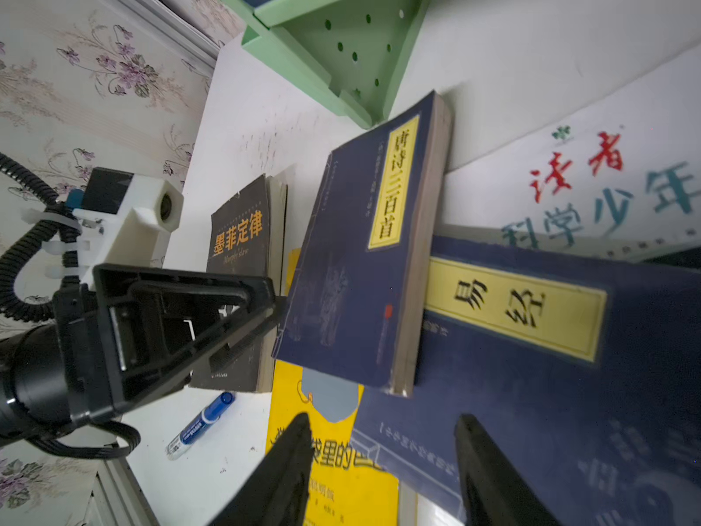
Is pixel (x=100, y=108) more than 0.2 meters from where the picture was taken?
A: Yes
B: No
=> A
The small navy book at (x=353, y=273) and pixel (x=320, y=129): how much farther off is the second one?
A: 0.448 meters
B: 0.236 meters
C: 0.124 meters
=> C
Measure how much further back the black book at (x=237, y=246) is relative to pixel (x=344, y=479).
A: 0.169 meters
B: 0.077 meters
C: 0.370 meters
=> A
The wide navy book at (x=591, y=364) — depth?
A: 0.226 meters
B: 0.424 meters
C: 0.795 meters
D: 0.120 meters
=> D
